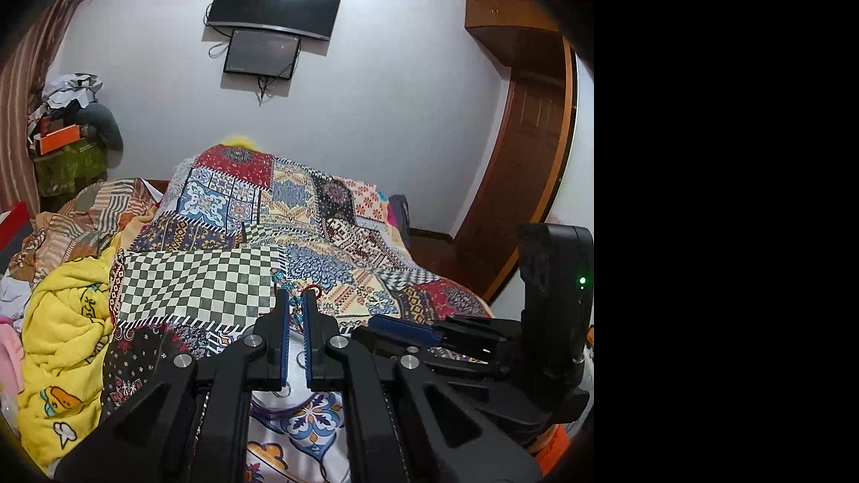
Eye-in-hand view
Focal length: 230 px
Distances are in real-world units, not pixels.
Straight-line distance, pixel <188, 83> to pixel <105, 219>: 95.3 cm.
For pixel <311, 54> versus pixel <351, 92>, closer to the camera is pixel <311, 54>.
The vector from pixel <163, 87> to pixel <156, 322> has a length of 144.6 cm.
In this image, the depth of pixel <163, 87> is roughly 98.8 cm.
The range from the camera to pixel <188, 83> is 101.7 cm.
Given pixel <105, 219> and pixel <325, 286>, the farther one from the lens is pixel <105, 219>.
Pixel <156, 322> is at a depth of 22.0 cm.
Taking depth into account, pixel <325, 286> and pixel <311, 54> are 136.5 cm apart.
